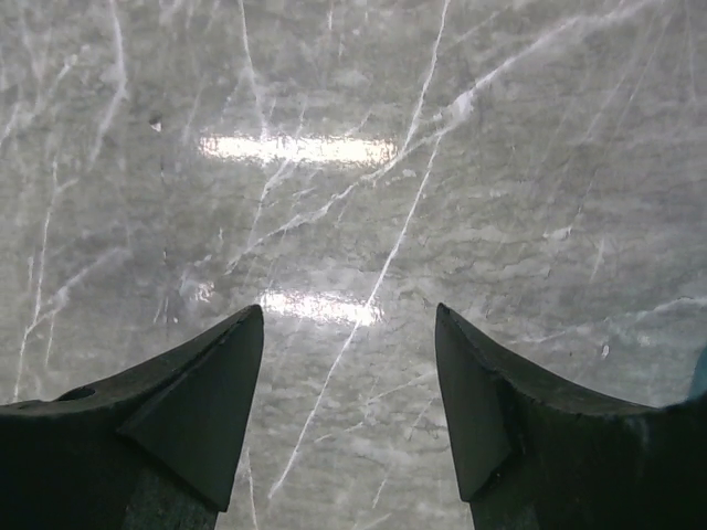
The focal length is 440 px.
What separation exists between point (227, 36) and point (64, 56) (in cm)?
14.9

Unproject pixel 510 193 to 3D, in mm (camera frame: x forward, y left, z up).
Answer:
(282, -96, 45)

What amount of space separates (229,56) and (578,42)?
0.766 feet

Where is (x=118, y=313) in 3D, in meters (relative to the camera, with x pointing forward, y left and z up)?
(0.382, 0.216, -0.045)

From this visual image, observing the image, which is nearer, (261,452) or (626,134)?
(626,134)

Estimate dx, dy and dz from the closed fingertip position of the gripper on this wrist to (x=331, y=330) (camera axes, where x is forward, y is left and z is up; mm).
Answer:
(183, 18, -33)

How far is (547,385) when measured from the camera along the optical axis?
8.1cm

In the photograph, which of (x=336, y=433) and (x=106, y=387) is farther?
(x=336, y=433)

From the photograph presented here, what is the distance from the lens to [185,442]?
86 millimetres

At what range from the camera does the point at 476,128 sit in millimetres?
280

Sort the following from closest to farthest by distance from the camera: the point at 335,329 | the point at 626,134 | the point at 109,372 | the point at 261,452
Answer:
the point at 626,134
the point at 335,329
the point at 261,452
the point at 109,372

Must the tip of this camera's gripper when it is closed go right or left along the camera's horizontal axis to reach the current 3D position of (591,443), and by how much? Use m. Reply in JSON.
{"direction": "right", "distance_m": 0.030}

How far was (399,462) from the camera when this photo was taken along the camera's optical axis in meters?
0.338

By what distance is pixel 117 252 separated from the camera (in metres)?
0.370

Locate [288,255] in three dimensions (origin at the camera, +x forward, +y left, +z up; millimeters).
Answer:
(330, 56, 5)

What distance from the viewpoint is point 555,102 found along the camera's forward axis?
0.266 m

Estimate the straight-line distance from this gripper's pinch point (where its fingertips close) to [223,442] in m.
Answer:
0.057

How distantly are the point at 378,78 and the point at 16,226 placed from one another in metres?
0.357

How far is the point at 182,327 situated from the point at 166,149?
146mm

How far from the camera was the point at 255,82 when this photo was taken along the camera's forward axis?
1.024 feet

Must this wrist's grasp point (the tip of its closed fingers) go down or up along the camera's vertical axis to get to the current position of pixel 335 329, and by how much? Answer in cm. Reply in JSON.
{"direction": "down", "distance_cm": 3.2}

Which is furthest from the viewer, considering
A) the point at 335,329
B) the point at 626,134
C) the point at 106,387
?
the point at 335,329

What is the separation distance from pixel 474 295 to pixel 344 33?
0.198 metres

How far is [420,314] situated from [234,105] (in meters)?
0.205

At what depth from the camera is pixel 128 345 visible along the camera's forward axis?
1.267ft

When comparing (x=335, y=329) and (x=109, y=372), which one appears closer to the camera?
(x=335, y=329)

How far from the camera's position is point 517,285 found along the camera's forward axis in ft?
0.955
